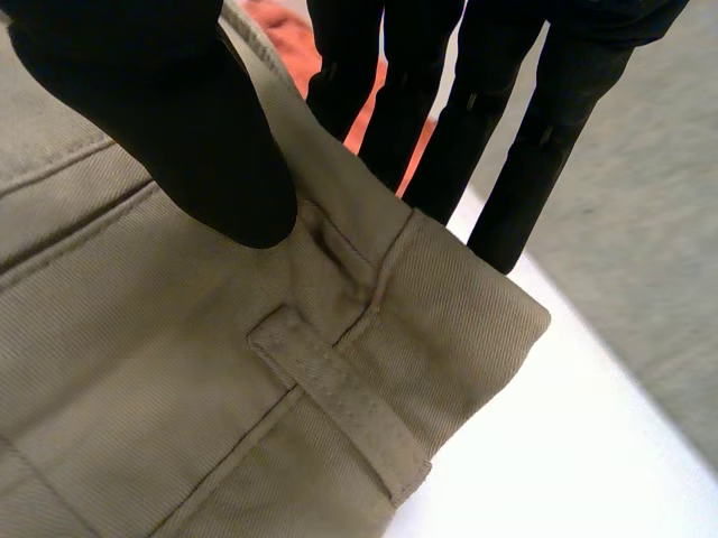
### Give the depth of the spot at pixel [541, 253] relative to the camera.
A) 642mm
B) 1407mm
A

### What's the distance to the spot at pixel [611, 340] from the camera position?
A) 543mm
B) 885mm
A

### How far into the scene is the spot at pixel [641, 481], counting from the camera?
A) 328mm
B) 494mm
A

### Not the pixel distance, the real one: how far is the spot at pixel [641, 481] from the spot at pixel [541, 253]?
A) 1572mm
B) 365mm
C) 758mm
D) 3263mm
B

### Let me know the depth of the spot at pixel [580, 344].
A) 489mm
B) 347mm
A

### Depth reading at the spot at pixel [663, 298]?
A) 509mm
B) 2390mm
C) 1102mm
A

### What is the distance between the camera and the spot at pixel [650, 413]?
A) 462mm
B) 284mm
A

